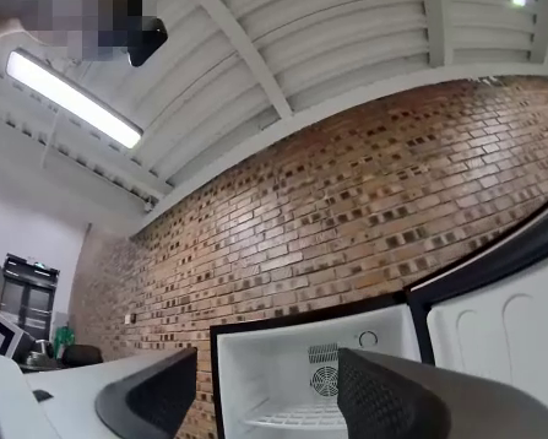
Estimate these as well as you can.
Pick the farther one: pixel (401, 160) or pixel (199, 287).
Pixel (199, 287).
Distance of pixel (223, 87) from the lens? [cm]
144.1 cm.
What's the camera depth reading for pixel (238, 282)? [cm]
96.5 cm.
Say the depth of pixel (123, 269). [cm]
179.6 cm.
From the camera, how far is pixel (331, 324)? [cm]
27.2 cm.
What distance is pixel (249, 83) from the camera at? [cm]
146.3 cm.
